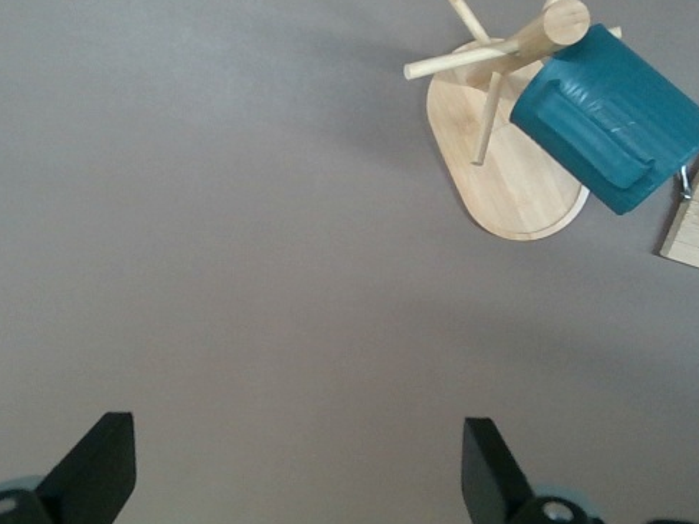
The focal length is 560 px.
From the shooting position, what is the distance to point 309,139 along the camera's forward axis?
23.74 inches

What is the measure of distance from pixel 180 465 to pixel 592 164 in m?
0.605

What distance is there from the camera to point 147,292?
2.140 feet

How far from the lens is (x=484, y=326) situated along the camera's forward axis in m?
0.639

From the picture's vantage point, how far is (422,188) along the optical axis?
609 millimetres

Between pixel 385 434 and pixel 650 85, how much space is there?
1.599 ft

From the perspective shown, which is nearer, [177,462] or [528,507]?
[528,507]

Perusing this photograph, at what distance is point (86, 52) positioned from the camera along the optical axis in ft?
1.949

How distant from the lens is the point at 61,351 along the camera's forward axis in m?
0.675

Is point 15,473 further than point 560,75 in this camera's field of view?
Yes

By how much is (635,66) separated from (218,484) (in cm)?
64.0

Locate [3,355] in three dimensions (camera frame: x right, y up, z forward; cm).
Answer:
(-43.0, -11.6, 68.1)

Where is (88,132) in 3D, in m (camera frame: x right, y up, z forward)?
(-0.296, 0.146, 0.614)

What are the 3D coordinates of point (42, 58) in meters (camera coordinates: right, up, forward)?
(-0.343, 0.227, 0.598)

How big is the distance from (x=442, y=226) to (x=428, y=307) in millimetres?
95

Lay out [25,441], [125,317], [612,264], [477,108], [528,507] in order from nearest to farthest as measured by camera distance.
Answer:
1. [528,507]
2. [477,108]
3. [612,264]
4. [125,317]
5. [25,441]

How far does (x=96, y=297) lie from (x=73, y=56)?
277 millimetres

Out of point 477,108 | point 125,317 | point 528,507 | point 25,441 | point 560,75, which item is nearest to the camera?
point 528,507

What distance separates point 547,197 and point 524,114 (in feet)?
0.898

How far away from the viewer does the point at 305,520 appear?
27.86 inches

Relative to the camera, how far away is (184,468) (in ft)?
2.302

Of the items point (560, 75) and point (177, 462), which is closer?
point (560, 75)

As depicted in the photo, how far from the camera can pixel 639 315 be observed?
0.627 meters
